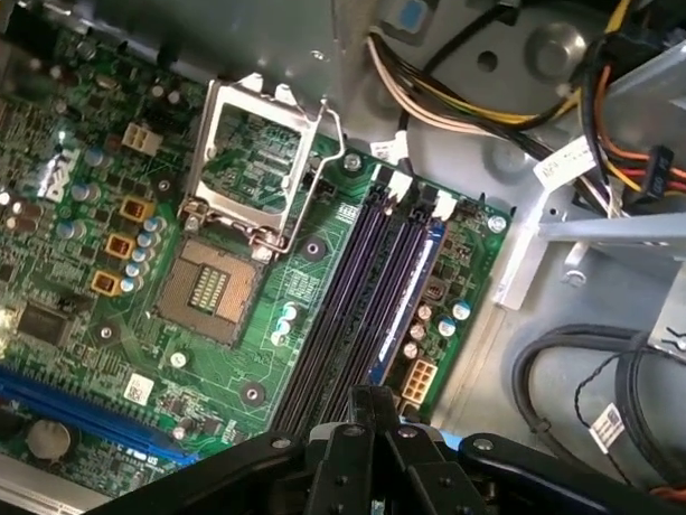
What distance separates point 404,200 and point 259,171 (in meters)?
0.068

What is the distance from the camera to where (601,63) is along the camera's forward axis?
156mm

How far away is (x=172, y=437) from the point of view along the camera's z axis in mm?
209

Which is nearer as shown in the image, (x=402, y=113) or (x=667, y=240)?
(x=667, y=240)

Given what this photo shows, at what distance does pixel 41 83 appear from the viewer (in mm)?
200

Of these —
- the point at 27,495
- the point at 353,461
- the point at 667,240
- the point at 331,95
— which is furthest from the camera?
the point at 27,495

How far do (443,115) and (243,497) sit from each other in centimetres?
17.5

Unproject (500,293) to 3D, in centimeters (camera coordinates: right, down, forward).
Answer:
(7.6, 1.8, 21.4)

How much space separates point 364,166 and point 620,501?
0.157 metres

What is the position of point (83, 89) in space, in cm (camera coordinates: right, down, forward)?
(-12.0, -7.8, 20.3)

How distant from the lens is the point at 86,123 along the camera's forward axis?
0.204m

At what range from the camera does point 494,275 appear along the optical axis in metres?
0.216

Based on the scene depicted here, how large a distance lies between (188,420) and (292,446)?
0.410 feet

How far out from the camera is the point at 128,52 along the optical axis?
205mm

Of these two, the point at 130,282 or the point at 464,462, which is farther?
the point at 130,282

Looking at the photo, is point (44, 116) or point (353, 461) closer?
point (353, 461)

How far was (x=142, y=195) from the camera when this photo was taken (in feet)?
0.674

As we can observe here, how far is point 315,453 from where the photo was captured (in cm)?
11.1

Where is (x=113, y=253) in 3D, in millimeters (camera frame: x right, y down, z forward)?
(-104, -2, 199)

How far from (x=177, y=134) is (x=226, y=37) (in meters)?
0.064

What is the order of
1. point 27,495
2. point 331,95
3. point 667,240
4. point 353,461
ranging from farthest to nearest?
point 27,495, point 331,95, point 667,240, point 353,461

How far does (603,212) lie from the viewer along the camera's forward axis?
20.2 cm

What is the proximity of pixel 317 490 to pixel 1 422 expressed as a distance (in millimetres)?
199
